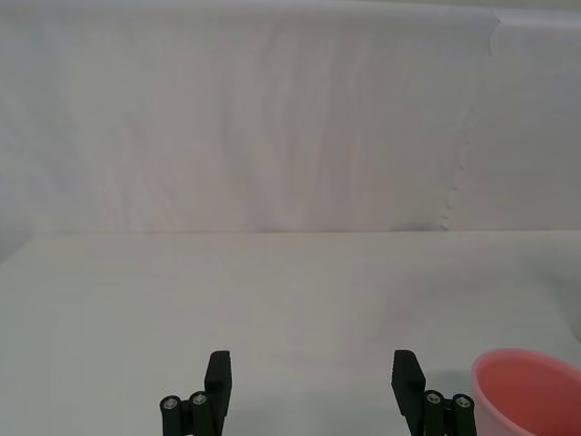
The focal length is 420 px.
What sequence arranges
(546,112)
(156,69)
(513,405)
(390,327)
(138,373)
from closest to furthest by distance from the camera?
(513,405)
(138,373)
(390,327)
(156,69)
(546,112)

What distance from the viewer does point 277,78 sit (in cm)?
52.0

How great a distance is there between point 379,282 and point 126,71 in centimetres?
39.6

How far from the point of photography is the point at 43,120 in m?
0.51

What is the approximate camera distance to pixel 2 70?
0.48 m

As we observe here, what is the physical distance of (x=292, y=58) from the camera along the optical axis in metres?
0.51

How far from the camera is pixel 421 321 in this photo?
43.4 cm

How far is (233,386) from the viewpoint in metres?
0.34

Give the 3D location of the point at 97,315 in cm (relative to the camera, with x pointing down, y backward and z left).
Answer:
(9.9, -41.5, 19.5)

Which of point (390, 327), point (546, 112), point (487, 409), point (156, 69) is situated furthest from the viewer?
point (546, 112)

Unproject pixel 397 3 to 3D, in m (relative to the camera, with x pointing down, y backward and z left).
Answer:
(-0.259, -0.501, -0.130)

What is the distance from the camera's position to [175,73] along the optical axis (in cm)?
50.4

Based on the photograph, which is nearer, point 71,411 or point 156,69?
point 71,411

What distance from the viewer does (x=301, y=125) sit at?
551 millimetres

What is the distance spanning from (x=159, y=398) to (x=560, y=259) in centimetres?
55.0

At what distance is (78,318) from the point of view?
41.2 centimetres

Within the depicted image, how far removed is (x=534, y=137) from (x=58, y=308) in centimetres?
64.4

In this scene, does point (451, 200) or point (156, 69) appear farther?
point (451, 200)

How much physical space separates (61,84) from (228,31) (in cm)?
21.1

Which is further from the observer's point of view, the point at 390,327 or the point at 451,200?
the point at 451,200

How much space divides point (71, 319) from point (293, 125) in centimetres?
34.4

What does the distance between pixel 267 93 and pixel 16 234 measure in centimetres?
40.2

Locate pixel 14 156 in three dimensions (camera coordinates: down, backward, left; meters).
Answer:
(-0.079, -0.531, 0.356)
